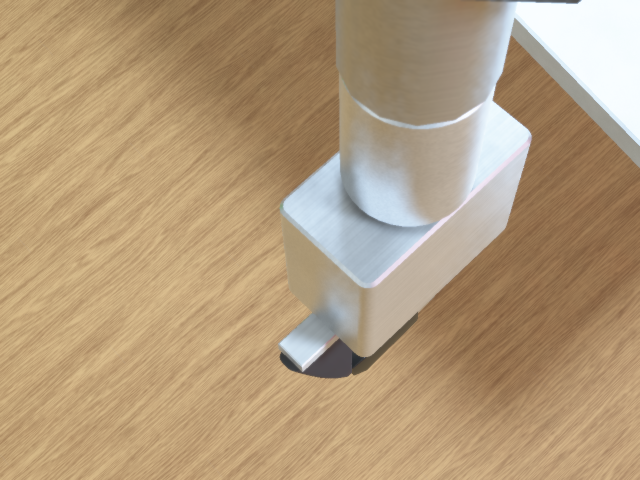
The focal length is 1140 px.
Q1. In the actual world, point [551, 234] is how far from point [414, 330]?
A: 207 millimeters B: 720 millimeters C: 111 millimeters D: 386 millimeters
A1. A

Q2. At what distance from the camera does point [476, 218] appear?
A: 95 millimeters B: 236 millimeters C: 372 millimeters D: 150 millimeters
A2. C

Q3. Tell me how far into the scene point [551, 234] sits, measured from the camera.
A: 465 millimeters B: 807 millimeters C: 1400 millimeters D: 268 millimeters
A3. C

Q4. the depth at point [392, 259]?
A: 230 millimeters B: 341 millimeters
A4. B

Q5. How long would a straight line from point [392, 259] to point [476, 218] be?
A: 11 millimeters B: 23 millimeters C: 45 millimeters D: 89 millimeters
A5. C

Q6. What's the distance from my viewpoint to point [318, 275]?
A: 364 millimeters B: 230 millimeters
A6. A

Q7. Point [425, 343] is how far from the camera?
A: 1375 millimeters B: 2762 millimeters
A7. A

